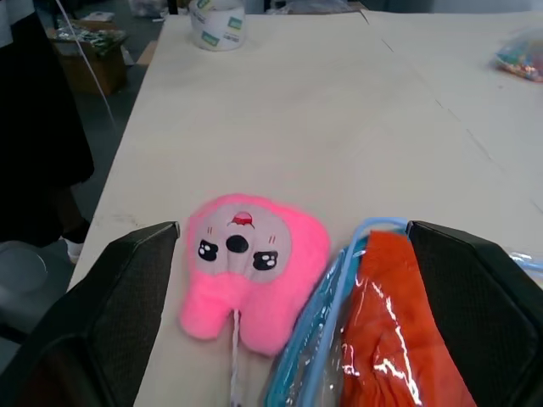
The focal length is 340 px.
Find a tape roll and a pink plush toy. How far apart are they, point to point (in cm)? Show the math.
Tape roll: pixel (217, 20), depth ≈ 50.8 cm
Pink plush toy: pixel (257, 252), depth ≈ 19.8 cm
Difference across the image ≈ 31.6 cm
Depth difference = 50.8 - 19.8 = 31.0 cm
Total distance = √(difference across the image² + depth difference²) = √(31.6² + 31.0²) = 44.3 cm
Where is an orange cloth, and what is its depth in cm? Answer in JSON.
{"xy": [399, 364], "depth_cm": 17.2}
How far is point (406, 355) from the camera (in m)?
0.175
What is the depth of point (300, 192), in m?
0.298
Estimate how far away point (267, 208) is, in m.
0.215
